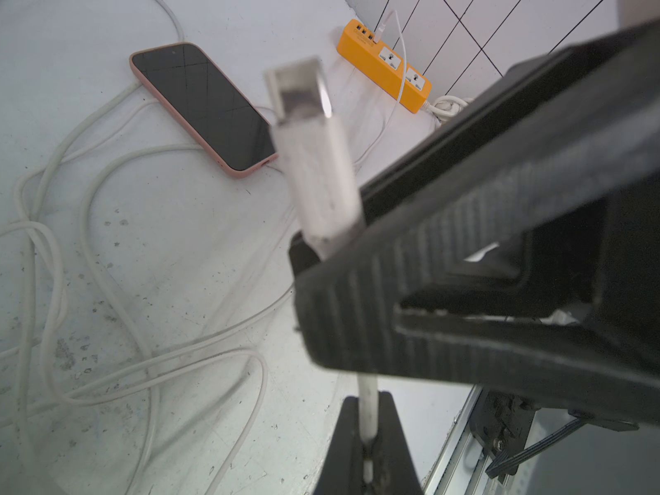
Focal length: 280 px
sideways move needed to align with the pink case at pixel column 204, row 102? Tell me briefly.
Roughly 152 mm left.
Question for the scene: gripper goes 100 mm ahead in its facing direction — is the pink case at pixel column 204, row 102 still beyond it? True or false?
true
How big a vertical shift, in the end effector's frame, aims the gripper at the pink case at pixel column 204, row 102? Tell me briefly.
Target offset 85 mm up.
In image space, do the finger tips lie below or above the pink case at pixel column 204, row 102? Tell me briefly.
In the shot, the finger tips are below the pink case at pixel column 204, row 102.
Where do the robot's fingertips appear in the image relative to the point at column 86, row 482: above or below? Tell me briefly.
In the image, the robot's fingertips are above the point at column 86, row 482.
